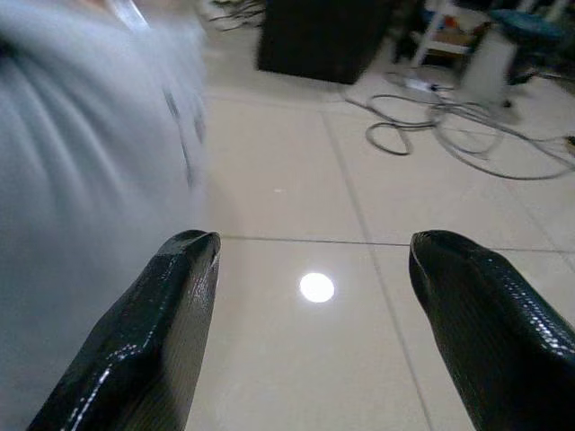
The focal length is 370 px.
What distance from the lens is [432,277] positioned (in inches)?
3.50

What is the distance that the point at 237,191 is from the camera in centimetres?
85.3

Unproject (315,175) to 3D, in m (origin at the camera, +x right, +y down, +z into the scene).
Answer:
(0.074, -0.093, 0.948)

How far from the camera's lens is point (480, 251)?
0.076 meters

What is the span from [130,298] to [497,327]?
65mm

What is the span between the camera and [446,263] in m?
0.082

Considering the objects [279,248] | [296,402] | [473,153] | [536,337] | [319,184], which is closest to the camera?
[536,337]

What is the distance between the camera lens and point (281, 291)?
69.9 centimetres

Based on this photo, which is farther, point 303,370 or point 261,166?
point 261,166

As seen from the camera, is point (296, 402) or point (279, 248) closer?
point (296, 402)

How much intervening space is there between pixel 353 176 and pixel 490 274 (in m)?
0.924

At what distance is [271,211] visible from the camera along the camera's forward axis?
837 millimetres

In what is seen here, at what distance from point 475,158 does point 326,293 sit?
77.3 centimetres

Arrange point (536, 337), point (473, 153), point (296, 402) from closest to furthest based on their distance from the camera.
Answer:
1. point (536, 337)
2. point (296, 402)
3. point (473, 153)

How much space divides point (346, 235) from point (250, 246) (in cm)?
22.4

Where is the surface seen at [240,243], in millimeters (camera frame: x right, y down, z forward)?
(-96, 67, 759)

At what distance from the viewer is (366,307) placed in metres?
0.715

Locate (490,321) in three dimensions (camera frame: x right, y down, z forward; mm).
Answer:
(37, 20, 66)

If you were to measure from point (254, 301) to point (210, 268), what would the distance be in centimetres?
59.8

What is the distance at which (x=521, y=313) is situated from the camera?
62mm

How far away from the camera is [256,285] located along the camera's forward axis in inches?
27.46

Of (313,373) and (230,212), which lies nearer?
(313,373)

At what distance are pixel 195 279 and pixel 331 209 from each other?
811 millimetres
